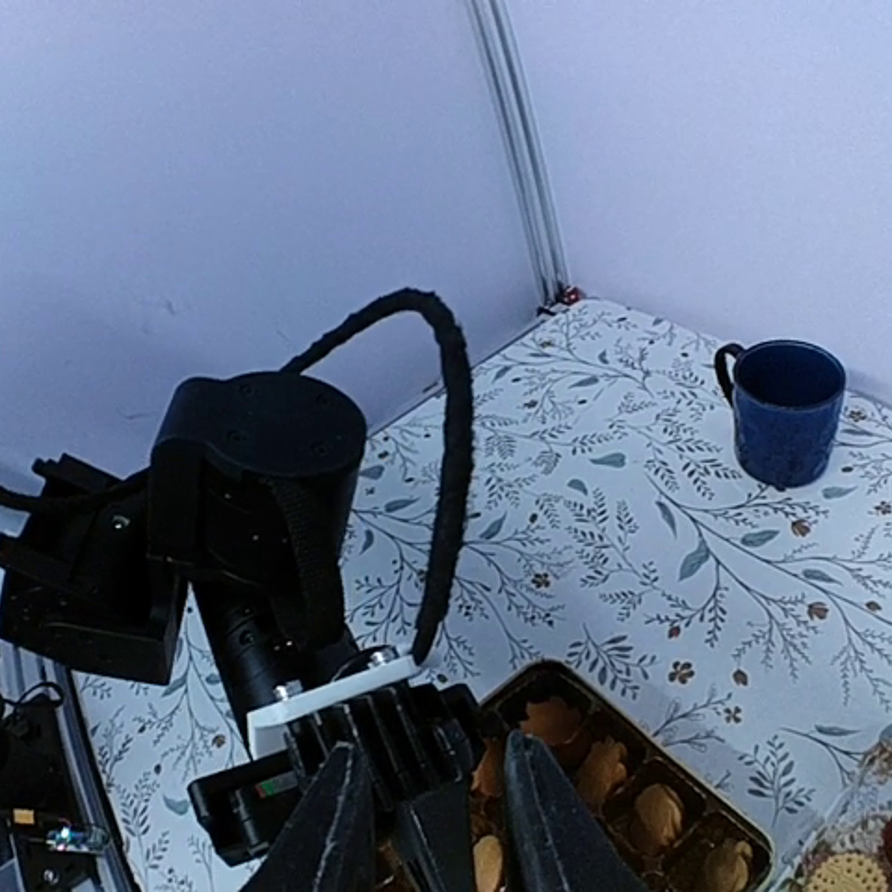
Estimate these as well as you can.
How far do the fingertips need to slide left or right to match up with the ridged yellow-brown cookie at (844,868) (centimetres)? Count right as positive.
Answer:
21.4
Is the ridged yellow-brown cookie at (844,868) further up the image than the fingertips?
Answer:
no
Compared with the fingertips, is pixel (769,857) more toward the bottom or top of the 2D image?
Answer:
bottom
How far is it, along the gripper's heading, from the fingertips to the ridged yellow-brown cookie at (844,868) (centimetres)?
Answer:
4.7
